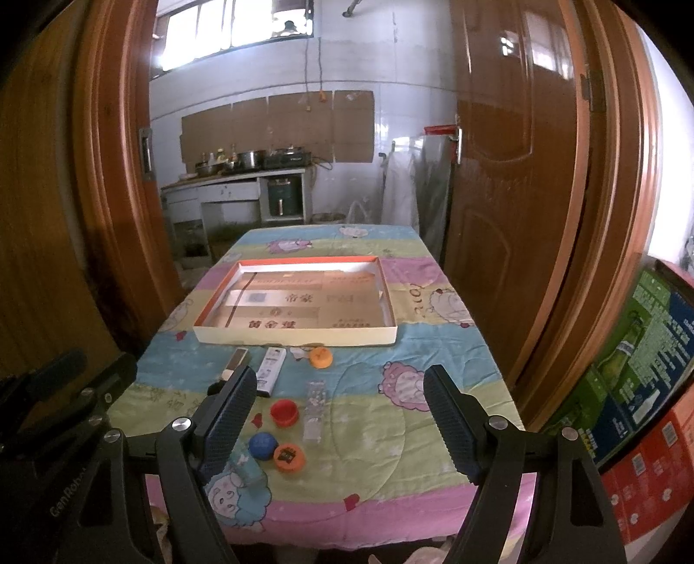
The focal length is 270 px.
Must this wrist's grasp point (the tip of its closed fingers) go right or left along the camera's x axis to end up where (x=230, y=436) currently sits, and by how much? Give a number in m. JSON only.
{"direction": "left", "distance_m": 0.041}

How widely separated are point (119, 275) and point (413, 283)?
21.07 inches

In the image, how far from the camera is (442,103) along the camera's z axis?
1.765 m

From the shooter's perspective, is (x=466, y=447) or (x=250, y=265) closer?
(x=466, y=447)

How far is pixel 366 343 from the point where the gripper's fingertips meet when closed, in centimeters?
24.1

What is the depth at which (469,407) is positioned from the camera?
81mm

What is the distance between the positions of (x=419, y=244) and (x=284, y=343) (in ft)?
1.625

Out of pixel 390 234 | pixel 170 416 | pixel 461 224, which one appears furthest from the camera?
pixel 461 224

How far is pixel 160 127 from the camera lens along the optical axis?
1.802 meters

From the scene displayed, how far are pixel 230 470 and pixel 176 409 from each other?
0.113 meters

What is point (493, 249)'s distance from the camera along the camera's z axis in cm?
79.4

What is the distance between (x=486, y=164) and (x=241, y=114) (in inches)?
82.21

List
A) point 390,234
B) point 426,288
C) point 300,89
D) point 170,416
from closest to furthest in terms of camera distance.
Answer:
point 170,416 < point 426,288 < point 390,234 < point 300,89

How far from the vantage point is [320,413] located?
0.901 ft

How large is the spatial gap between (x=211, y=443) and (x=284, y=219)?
1.989 meters

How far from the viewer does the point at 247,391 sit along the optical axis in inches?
4.02

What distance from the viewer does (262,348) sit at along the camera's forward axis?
368 mm

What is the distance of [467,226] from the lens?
1.027m

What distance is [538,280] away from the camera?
531mm

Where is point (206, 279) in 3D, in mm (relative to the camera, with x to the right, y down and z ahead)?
(-304, -40, 547)

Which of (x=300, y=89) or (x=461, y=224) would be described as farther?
(x=300, y=89)

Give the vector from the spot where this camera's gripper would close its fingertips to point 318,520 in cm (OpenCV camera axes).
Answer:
(-2.2, 16.0, 4.6)

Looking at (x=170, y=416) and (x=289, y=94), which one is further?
(x=289, y=94)

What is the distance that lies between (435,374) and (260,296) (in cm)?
42.0

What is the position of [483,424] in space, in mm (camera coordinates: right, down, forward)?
(46, 41, 72)

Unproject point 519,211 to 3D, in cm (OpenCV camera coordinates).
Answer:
(49.5, -24.0, 60.1)

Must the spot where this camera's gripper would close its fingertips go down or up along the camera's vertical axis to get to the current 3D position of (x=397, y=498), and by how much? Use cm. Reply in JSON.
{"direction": "down", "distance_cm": 14.8}
